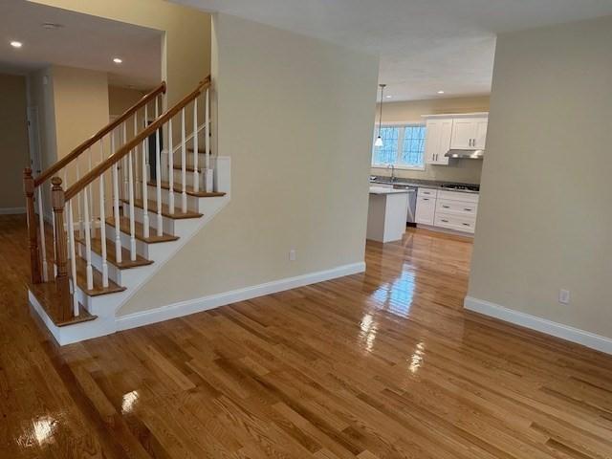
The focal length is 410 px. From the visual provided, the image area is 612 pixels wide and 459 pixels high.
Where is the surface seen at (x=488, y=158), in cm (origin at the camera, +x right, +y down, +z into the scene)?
(168, -66, 373)

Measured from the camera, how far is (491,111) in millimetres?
3672

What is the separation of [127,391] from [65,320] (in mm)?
895

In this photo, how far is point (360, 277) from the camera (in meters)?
4.86

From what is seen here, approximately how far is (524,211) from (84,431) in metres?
3.58

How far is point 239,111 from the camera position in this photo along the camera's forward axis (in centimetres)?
360

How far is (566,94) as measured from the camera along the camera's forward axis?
3.24 metres

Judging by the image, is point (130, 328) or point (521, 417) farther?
point (130, 328)

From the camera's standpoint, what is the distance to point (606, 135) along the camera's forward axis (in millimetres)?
3072

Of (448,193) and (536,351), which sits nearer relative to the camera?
(536,351)

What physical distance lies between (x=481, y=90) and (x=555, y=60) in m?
3.92

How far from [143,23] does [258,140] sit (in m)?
1.60

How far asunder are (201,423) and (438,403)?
138 cm

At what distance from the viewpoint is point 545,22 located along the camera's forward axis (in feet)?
10.5

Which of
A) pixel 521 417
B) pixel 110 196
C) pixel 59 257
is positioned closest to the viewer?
pixel 521 417

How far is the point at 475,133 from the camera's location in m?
7.50

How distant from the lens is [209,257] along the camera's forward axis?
12.0 ft

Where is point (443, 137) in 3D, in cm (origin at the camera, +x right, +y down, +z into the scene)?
(272, -183, 805)

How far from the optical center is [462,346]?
318 centimetres

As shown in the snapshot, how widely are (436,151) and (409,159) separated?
90 cm

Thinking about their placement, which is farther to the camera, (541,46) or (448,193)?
(448,193)

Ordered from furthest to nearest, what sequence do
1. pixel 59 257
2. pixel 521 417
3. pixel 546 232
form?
pixel 546 232 → pixel 59 257 → pixel 521 417

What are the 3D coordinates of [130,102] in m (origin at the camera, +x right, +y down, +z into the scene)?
(-3.72, -2.68, 8.59)
